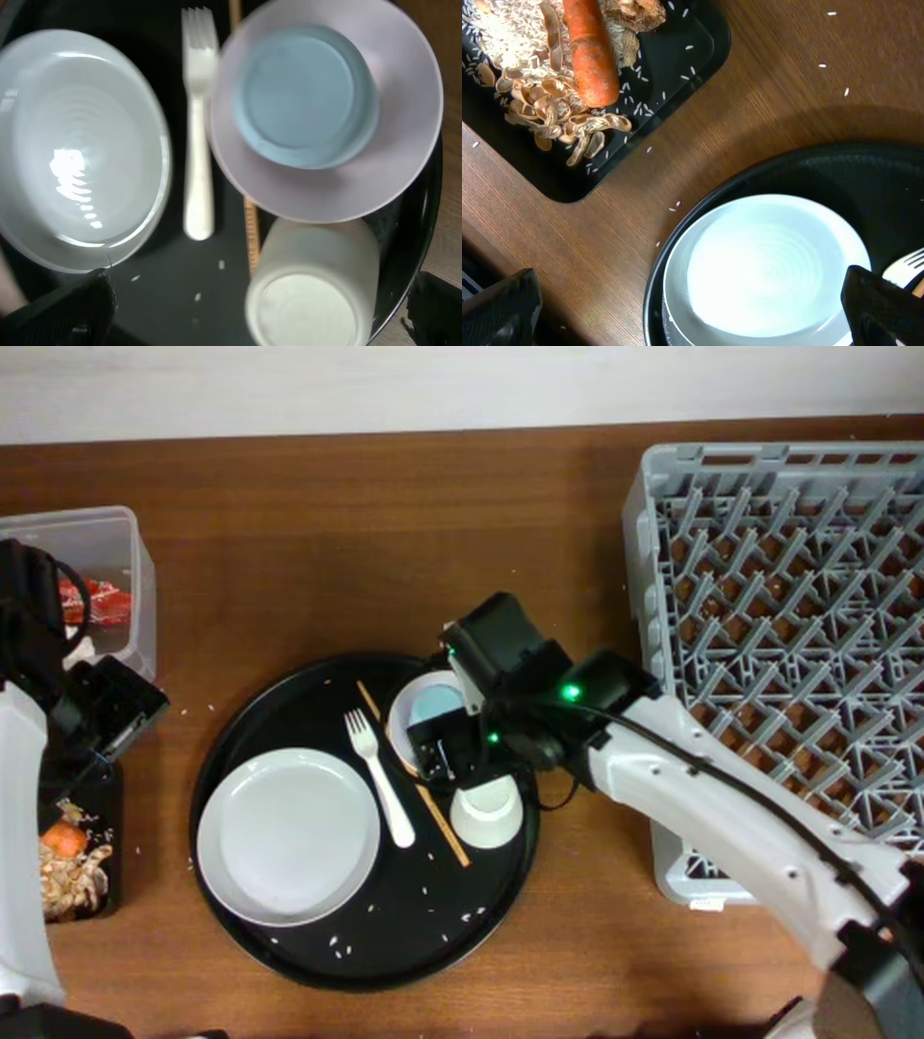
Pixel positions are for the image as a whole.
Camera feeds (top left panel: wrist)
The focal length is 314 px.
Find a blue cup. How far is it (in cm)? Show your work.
Position in the image: (307, 91)
Opposite edges: (305, 24), (305, 168)
Size in pixels = 168 − 24 = 144 px
Actual size ≈ 5.9 cm
Distance = focal length × actual size ÷ size in pixels = 314 × 5.9 ÷ 144 = 12.9 cm
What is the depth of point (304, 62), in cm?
12.6
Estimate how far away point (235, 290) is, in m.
0.24
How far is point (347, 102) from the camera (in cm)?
12.3
